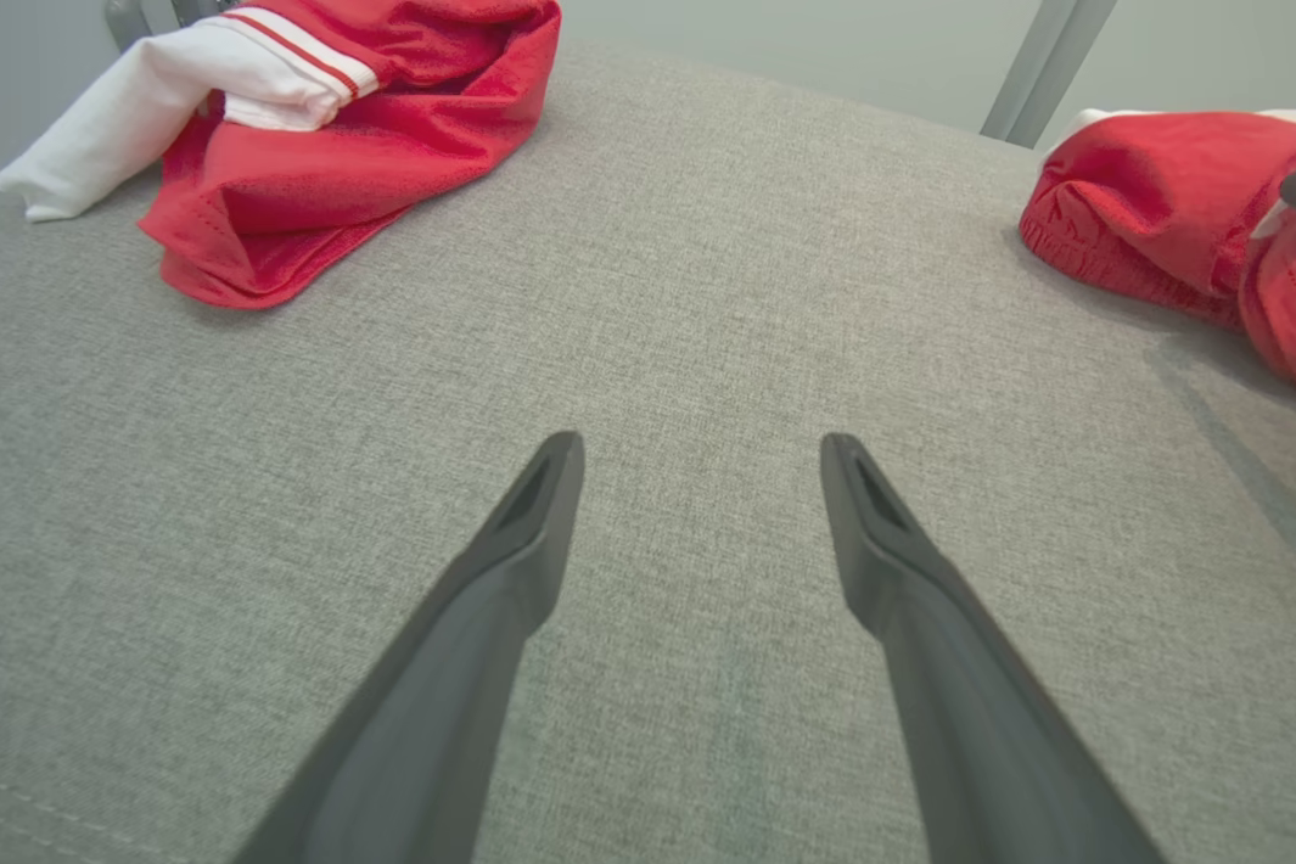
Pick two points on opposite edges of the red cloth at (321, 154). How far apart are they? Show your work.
True size ≈ 12.8 cm
Edge pixels: (166, 154), (509, 154)
Size in pixels = 509 − 166 = 343 px
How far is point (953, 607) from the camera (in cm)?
7.1
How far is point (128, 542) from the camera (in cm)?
14.2
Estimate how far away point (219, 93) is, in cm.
21.0
